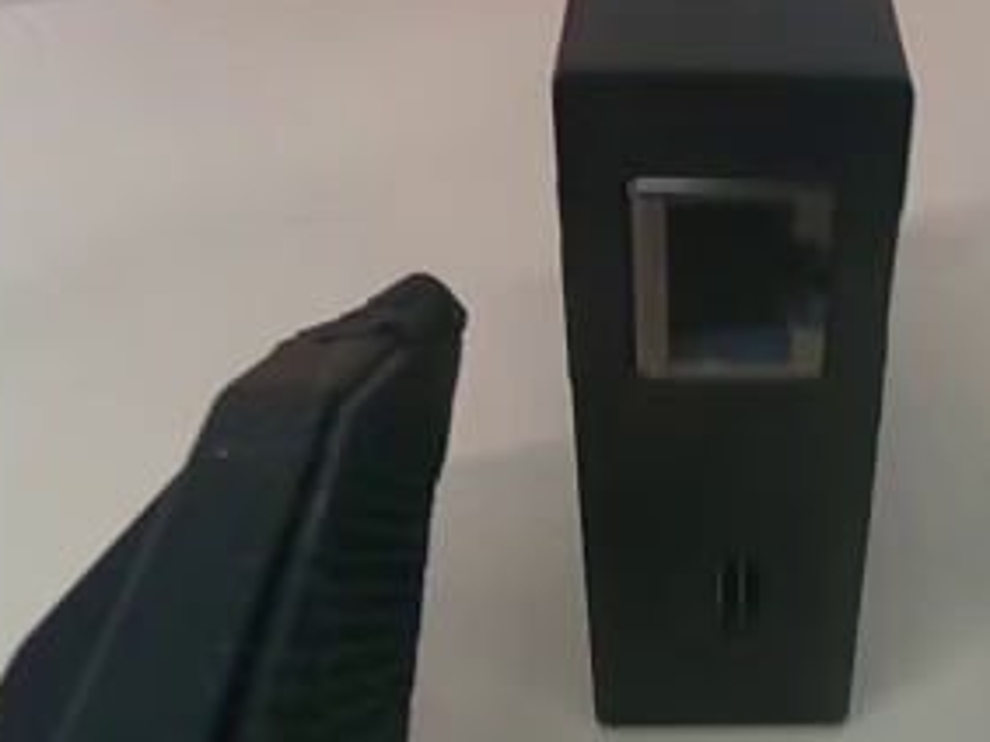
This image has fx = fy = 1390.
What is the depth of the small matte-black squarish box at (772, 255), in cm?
8.4
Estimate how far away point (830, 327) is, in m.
0.087
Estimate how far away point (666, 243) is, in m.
0.084
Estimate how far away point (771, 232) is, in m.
0.084
